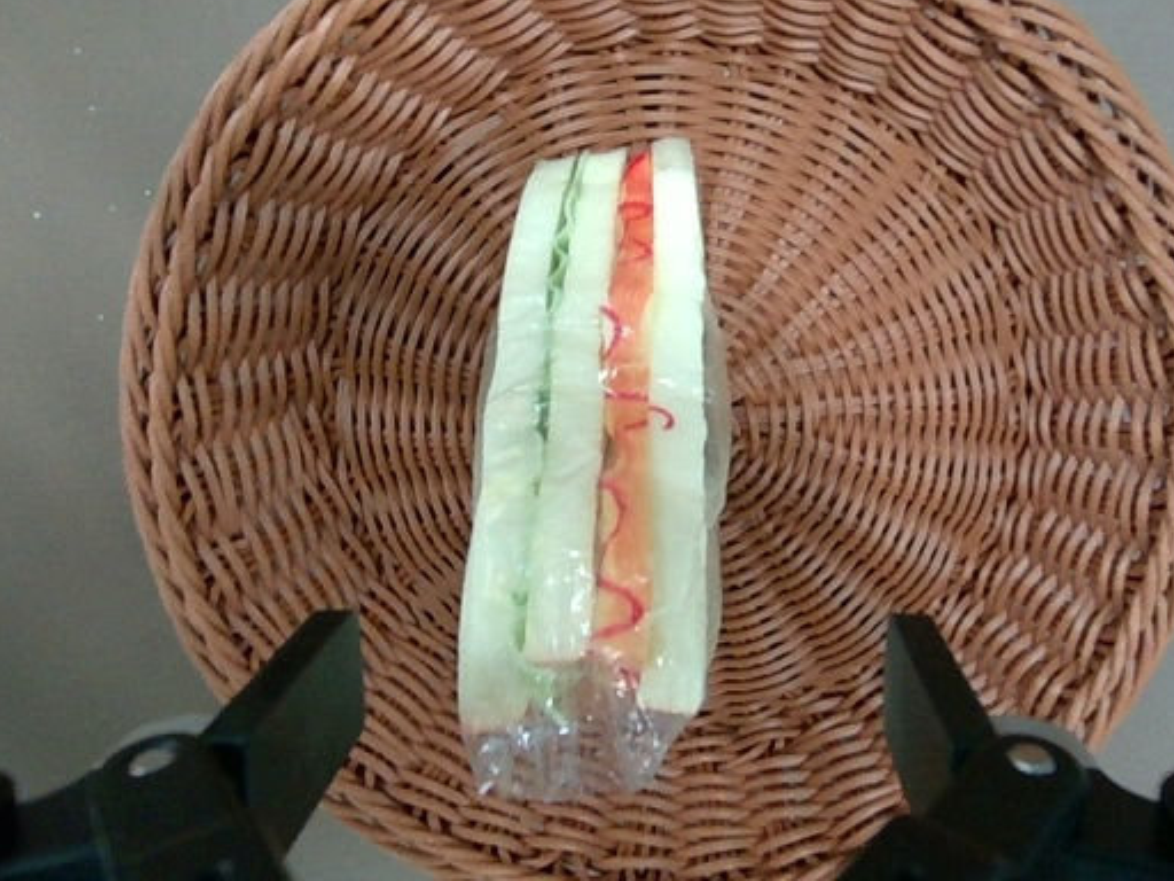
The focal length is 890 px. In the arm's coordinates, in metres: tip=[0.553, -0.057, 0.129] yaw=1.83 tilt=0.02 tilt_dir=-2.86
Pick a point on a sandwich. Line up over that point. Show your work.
Sandwich: at (592, 469)
Going straight down, the gripper lands at: (633, 606)
Gap right in the picture ~ -0.010 m
Gap up in the picture ~ 0.021 m
Picture right, in the arm's axes = (cos(yaw), sin(yaw)) = (cos(1.83), sin(1.83)) = (-0.256, 0.967)
Picture up, in the arm's axes = (-sin(yaw), cos(yaw)) = (-0.967, -0.256)
Move = gap right * picture right + gap up * picture up = -0.010 * (-0.256, 0.967) + 0.021 * (-0.967, -0.256) = (-0.018, -0.015) m
New position = tip + move = (0.553, -0.057) + (-0.018, -0.015) = (0.535, -0.072) m
Length of the move = sqrt((-0.018)**2 + (-0.015)**2) = 0.023 m
Lined up to begin with (within 0.02 m)? 0.023 >= 0.02, so no
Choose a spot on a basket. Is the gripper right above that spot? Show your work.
Basket: at (989, 356)
Going straight down, the gripper lands at: (633, 606)
Gap right in the picture ~ 0.102 m
Gap up in the picture ~ 0.031 m
Picture right, in the arm's axes = (cos(yaw), sin(yaw)) = (cos(1.83), sin(1.83)) = (-0.256, 0.967)
Picture up, in the arm's axes = (-sin(yaw), cos(yaw)) = (-0.967, -0.256)
Move = gap right * picture right + gap up * picture up = 0.102 * (-0.256, 0.967) + 0.031 * (-0.967, -0.256) = (-0.056, 0.091) m
New position = tip + move = (0.553, -0.057) + (-0.056, 0.091) = (0.497, 0.034) m
Length of the move = sqrt((-0.056)**2 + 0.091**2) = 0.107 m
Lined up (within 0.02 m)? 0.107 >= 0.02, so no
